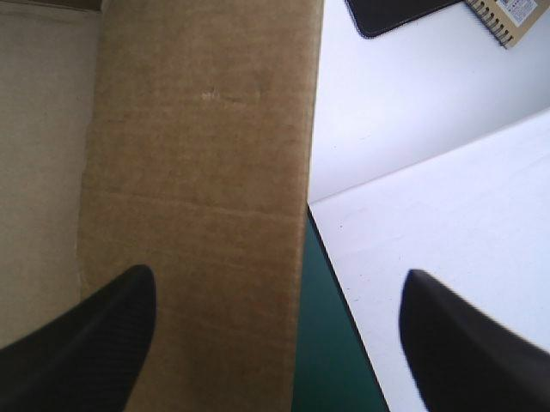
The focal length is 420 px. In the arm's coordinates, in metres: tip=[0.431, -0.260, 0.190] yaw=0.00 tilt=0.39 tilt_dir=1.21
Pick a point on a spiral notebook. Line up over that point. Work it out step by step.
Spiral notebook: at (509, 19)
Where the gripper would land: (232, 221)
Gap right in the image ≈ 0.253 m
Gap up in the image ≈ 0.193 m
Image right, in the arm's axes = (cos(yaw), sin(yaw)) = (cos(0.00), sin(0.00)) = (1.000, 0.000)
Image up, in the arm's axes = (-sin(yaw), cos(yaw)) = (0.000, 1.000)
Move = gap right × image right + gap up × image up = 0.253 × (1.000, 0.000) + 0.193 × (0.000, 1.000) = (0.253, 0.193) m
Target = tip + move = (0.431, -0.260) + (0.253, 0.193) = (0.684, -0.067) m
Length of the move = √(0.253² + 0.193²) = 0.318 m
Lined up before the move (within 0.02 m)? 0.318 ≥ 0.02, so no
